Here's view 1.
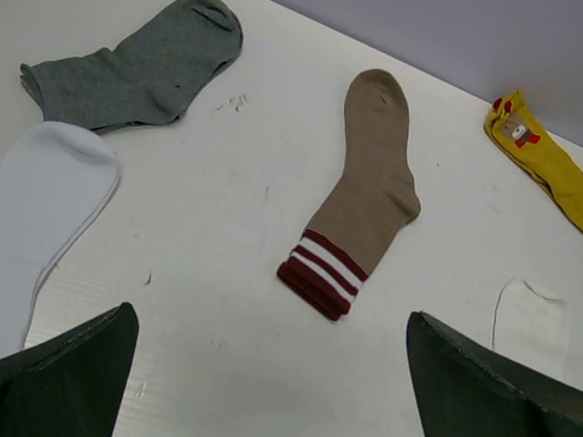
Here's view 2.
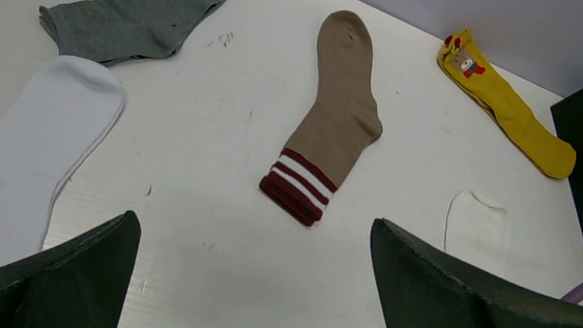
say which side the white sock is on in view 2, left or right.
right
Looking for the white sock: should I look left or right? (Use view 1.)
right
